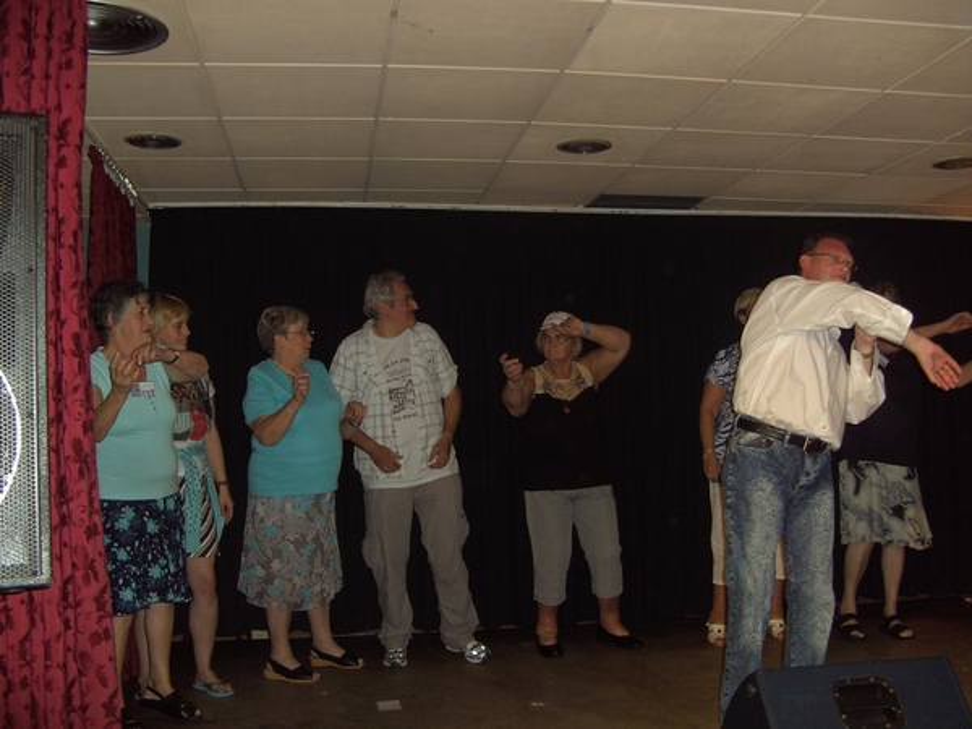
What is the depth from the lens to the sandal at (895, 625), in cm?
476.4
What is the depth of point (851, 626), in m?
4.917
